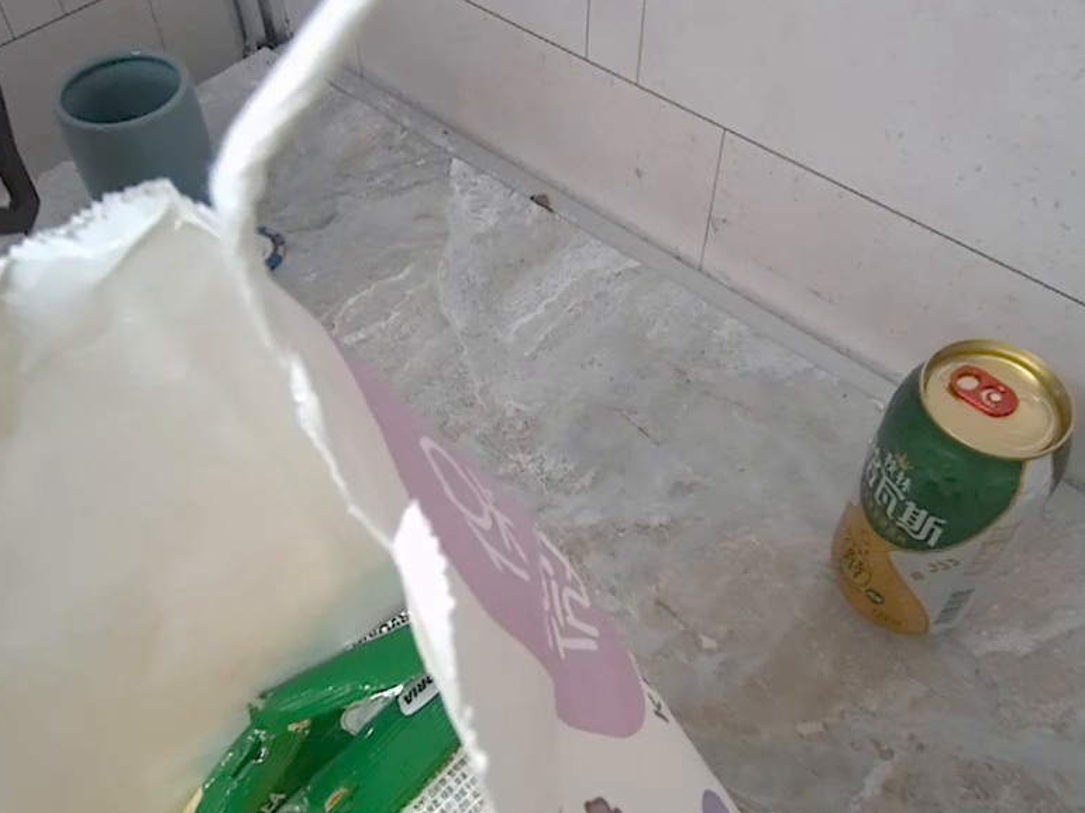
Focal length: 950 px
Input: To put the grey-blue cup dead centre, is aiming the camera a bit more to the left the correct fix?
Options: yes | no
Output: yes
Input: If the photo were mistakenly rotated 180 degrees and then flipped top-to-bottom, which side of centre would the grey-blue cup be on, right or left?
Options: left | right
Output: right
